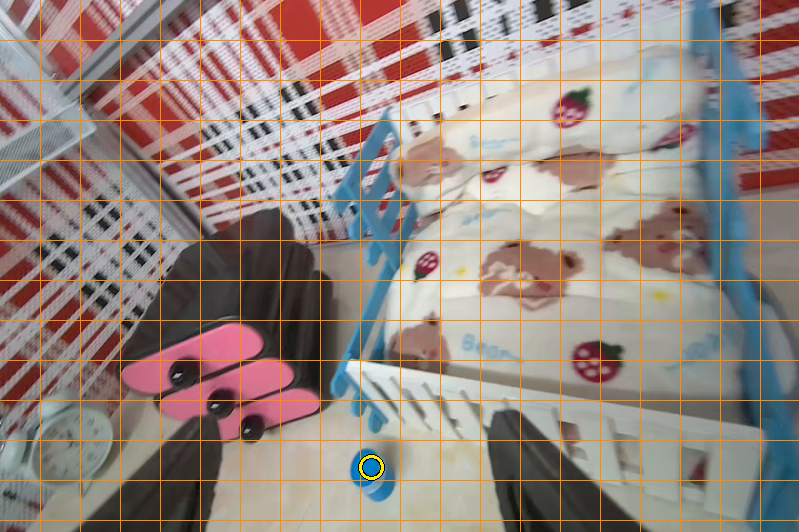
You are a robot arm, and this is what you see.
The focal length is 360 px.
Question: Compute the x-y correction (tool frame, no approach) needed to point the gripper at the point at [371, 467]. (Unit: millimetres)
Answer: Right 19 millimetres, then down 241 millimetres

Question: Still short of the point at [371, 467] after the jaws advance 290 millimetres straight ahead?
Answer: No

